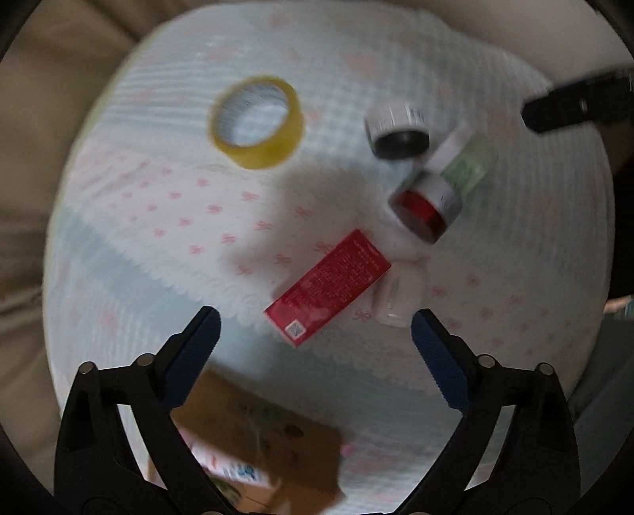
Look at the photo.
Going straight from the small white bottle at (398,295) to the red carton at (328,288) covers 6.2 cm.
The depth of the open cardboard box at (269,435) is 15.8 cm.
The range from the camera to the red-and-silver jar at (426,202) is 15.5 cm.
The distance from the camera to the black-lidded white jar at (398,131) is 16.1 cm.
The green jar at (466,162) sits 14.3 cm from the camera.
